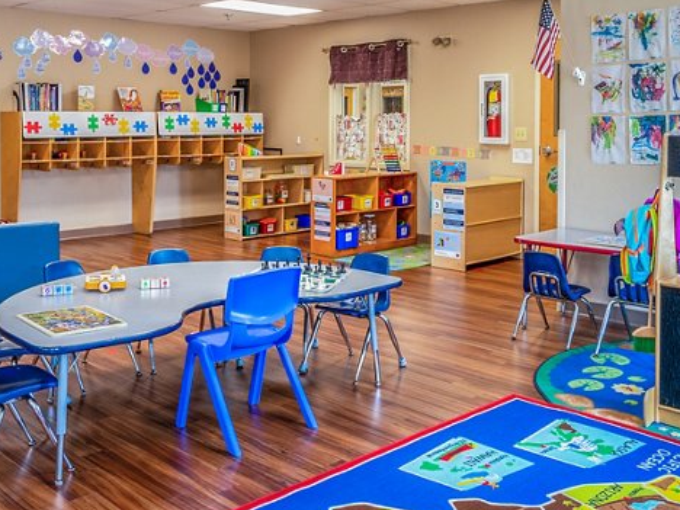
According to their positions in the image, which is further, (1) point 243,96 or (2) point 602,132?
(1) point 243,96

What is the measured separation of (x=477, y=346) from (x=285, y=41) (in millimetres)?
6800

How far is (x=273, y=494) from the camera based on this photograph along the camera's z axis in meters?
3.41

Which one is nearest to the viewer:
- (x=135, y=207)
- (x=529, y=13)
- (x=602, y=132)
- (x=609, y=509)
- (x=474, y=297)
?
(x=609, y=509)

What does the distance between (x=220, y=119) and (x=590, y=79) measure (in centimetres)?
593

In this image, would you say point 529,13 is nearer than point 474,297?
No

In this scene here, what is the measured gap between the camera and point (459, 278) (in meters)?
7.96

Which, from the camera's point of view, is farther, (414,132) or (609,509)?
(414,132)

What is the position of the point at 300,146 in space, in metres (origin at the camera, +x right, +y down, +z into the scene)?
(-0.59, -1.61, 11.11)

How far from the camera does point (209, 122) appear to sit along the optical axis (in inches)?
412

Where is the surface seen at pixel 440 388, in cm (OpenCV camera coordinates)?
(58, 74, 475)

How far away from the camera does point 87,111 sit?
9459 millimetres

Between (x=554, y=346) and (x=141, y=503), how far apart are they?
3.27 meters

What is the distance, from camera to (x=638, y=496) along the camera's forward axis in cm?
344

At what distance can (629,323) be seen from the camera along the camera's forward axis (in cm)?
599

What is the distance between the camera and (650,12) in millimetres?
5466

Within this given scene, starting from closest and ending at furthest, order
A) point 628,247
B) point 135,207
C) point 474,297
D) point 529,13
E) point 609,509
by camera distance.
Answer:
point 609,509 → point 628,247 → point 474,297 → point 529,13 → point 135,207

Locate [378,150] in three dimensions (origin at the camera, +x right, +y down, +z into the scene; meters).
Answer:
(0.50, -1.44, 10.33)

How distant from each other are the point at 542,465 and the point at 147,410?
6.74 ft

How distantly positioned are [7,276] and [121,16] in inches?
200

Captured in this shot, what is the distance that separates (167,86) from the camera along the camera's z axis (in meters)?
10.5

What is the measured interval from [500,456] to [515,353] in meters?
1.74

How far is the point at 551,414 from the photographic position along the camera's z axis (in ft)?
14.2
